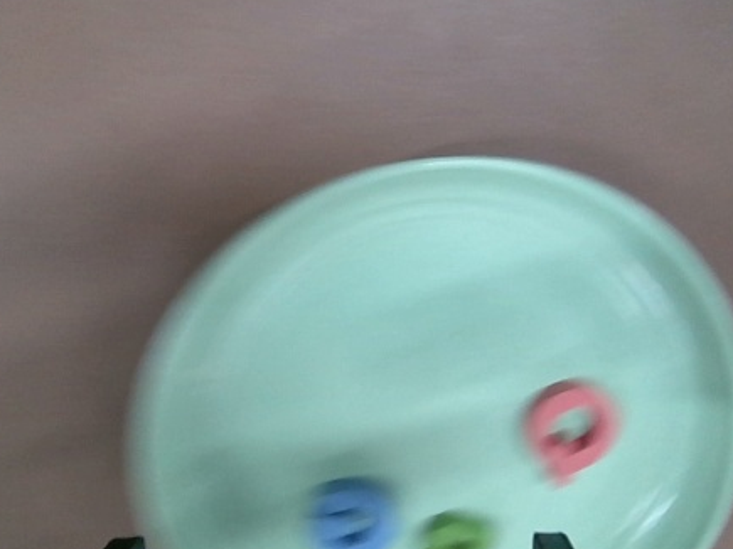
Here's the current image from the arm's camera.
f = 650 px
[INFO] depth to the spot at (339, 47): 20.1 cm.
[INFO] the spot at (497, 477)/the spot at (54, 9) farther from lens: The spot at (497, 477).
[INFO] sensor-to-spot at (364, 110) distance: 20.6 cm.
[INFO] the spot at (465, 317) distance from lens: 22.0 cm.
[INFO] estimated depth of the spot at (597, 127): 20.9 cm.
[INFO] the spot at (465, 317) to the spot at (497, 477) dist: 6.4 cm.
